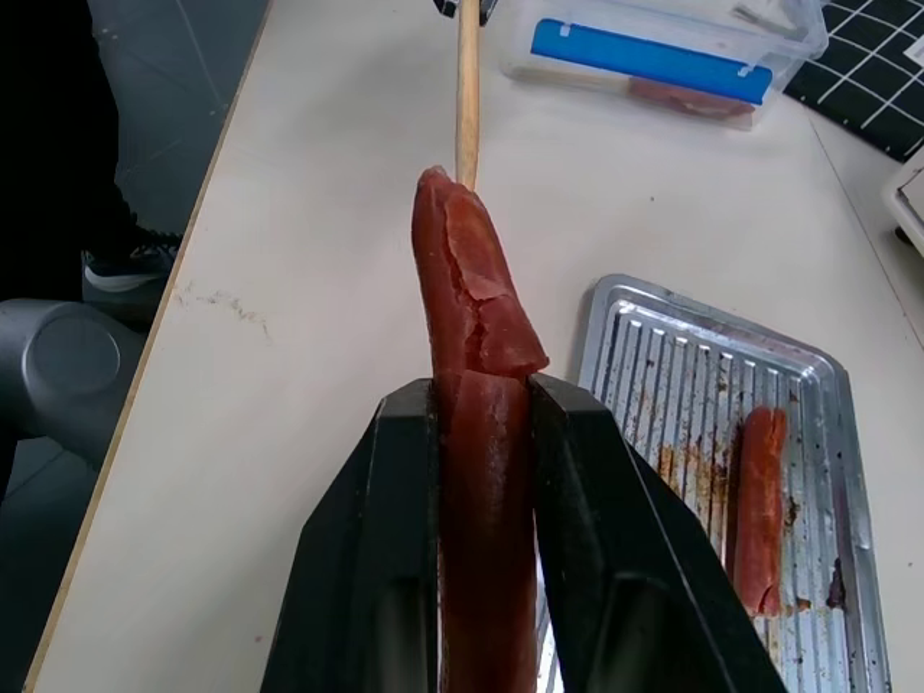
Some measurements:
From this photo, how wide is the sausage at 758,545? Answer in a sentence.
I'd say 1.7 cm.
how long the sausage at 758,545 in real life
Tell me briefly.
Estimated 9.3 cm.
